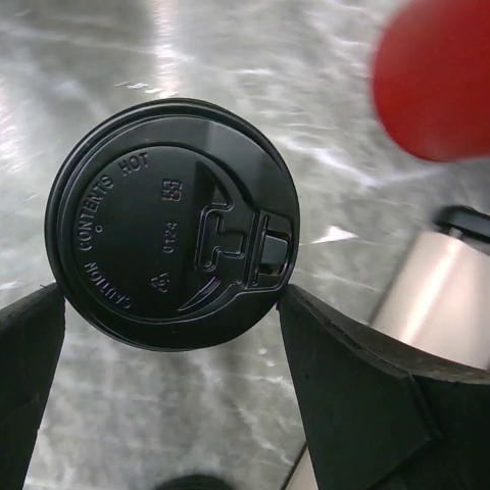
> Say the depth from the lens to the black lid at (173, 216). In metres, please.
Around 0.132 m.
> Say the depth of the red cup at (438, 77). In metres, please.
Around 0.195 m.
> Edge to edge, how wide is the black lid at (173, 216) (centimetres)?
Around 8.4 cm.
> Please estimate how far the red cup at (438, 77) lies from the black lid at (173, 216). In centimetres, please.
Around 16.0 cm.
